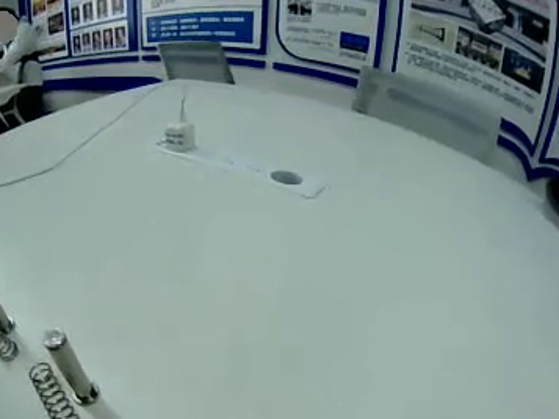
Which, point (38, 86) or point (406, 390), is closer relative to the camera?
point (406, 390)

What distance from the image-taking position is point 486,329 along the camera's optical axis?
0.25 meters

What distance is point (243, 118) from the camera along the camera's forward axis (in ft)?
2.18

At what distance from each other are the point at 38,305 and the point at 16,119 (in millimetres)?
2333

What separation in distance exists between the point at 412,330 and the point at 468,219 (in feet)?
0.93

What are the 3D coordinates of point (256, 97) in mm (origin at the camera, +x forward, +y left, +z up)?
(883, 53, 313)

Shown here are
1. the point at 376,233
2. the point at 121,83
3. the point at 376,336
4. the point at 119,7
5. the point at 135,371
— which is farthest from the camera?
the point at 121,83

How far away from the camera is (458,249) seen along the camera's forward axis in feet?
1.16

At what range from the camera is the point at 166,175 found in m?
0.39

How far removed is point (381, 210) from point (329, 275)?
15.8 cm

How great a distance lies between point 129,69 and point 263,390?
10.338 feet

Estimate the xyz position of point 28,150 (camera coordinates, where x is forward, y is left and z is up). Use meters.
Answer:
(0.465, 0.432, 0.133)

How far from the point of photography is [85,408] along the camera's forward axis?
0.14 metres

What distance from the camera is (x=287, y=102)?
869mm

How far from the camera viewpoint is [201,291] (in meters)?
0.23

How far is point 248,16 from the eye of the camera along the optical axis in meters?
2.00

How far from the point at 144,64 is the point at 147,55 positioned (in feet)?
0.34

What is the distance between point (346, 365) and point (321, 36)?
2072 mm

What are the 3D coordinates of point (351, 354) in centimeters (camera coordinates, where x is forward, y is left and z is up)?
(20.4, -5.2, -9.4)

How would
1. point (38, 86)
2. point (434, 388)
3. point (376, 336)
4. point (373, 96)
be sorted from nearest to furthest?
point (434, 388) → point (376, 336) → point (373, 96) → point (38, 86)

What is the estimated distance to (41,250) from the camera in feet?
0.80

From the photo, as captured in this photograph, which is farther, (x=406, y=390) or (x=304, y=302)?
(x=304, y=302)

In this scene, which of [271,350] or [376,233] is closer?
[271,350]
